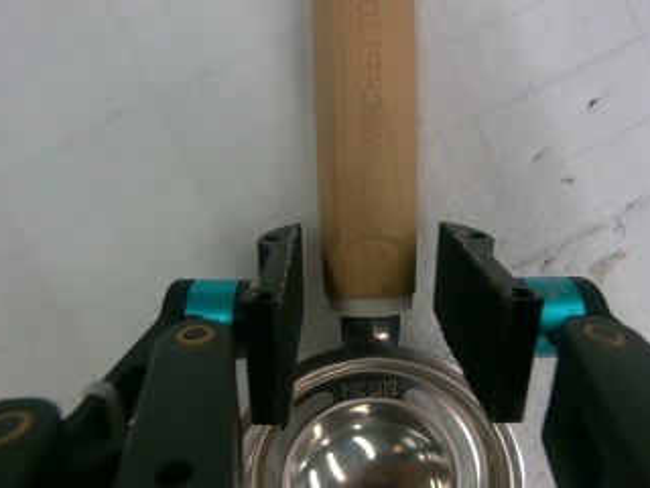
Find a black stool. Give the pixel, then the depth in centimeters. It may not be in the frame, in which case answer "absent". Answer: absent
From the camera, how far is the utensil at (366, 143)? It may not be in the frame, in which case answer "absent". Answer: 10.1 cm
